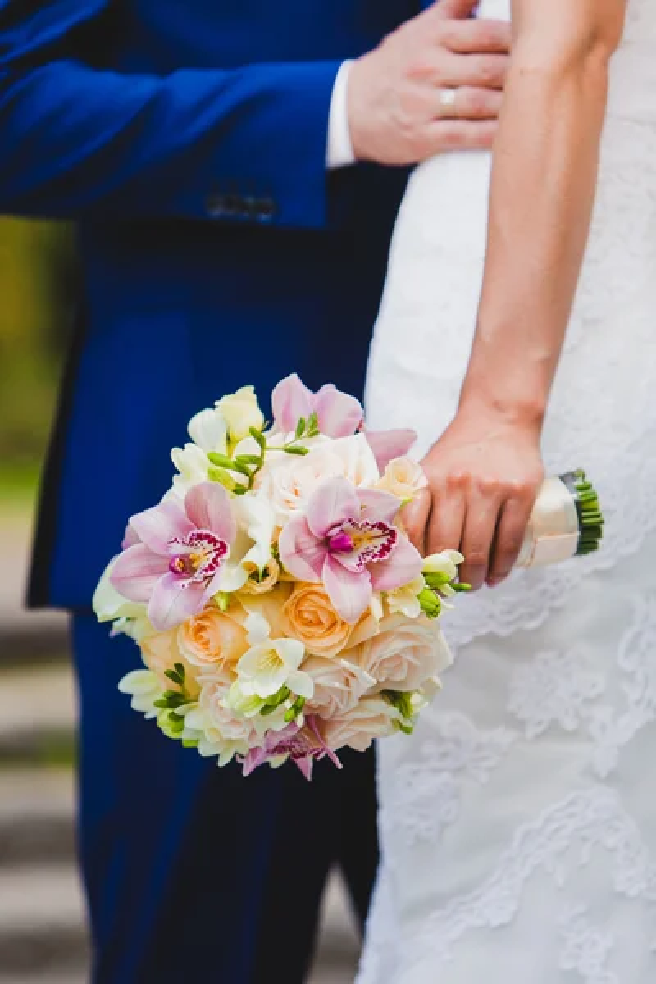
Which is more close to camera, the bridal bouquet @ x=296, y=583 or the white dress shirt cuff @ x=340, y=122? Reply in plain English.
Depth-wise, of the bridal bouquet @ x=296, y=583 and the white dress shirt cuff @ x=340, y=122, the nearer is the bridal bouquet.
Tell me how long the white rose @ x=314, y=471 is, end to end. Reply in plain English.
The longest measurement of the white rose @ x=314, y=471 is around 0.2ft.
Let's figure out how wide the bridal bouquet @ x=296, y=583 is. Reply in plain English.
The bridal bouquet @ x=296, y=583 is approximately 0.7ft in width.
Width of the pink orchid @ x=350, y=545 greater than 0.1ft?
Yes.
